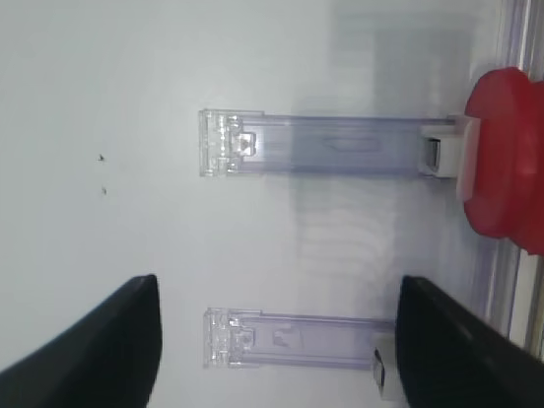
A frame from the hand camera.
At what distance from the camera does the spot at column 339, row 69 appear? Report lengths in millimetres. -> 271 millimetres
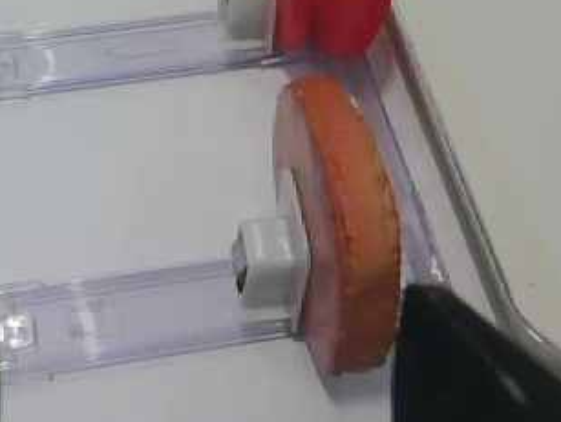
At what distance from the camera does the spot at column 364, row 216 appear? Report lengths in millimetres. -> 256 millimetres
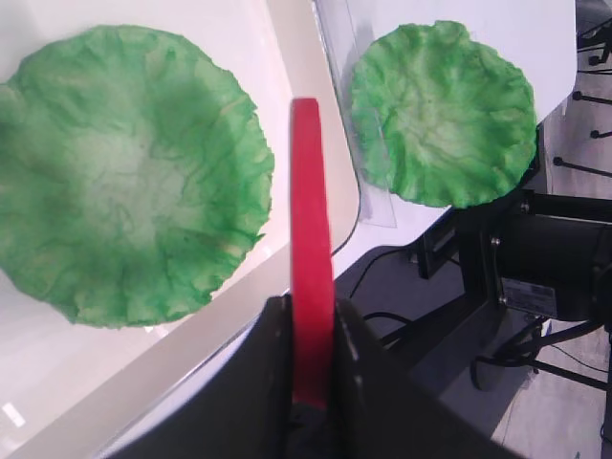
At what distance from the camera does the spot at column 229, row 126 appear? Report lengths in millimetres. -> 214 millimetres
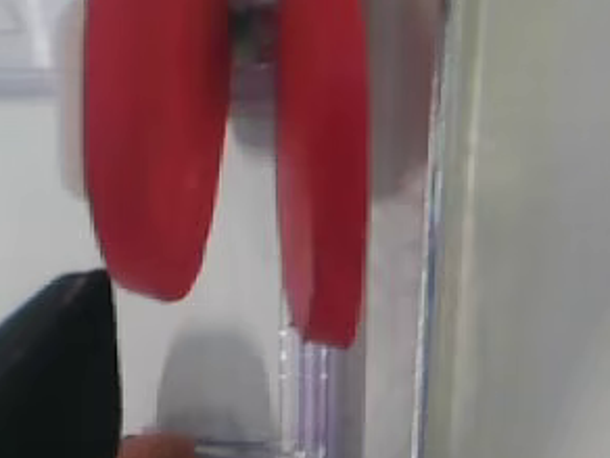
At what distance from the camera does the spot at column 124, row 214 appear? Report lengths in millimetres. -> 159 millimetres
